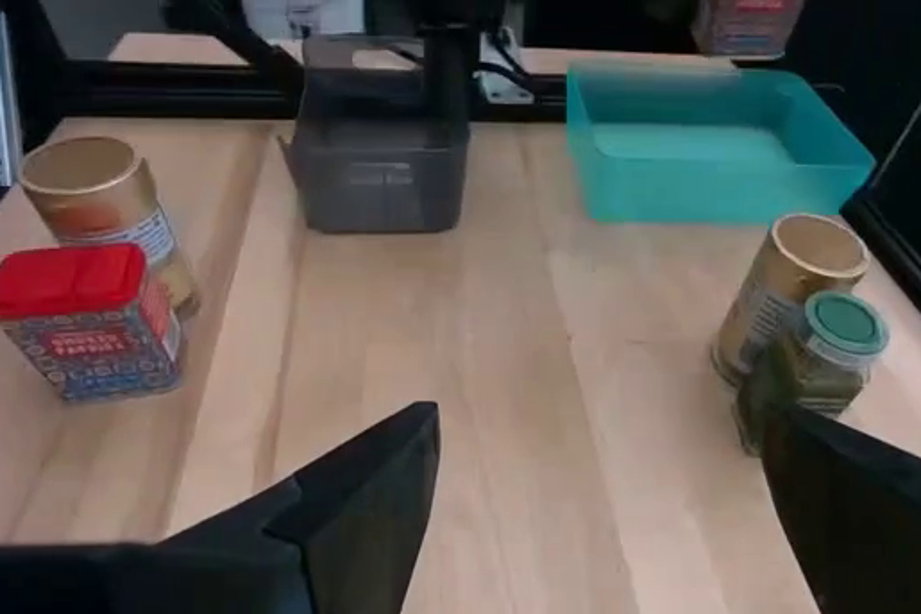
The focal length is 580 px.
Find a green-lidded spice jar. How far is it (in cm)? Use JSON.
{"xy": [811, 373], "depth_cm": 30.5}
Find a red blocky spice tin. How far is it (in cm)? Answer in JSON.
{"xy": [76, 301], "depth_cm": 29.1}
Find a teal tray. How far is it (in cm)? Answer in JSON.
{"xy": [710, 145], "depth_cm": 62.1}
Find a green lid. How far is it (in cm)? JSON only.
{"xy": [846, 323], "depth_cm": 29.9}
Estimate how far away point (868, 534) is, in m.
0.074
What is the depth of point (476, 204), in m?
0.509
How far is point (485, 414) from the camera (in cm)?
36.5
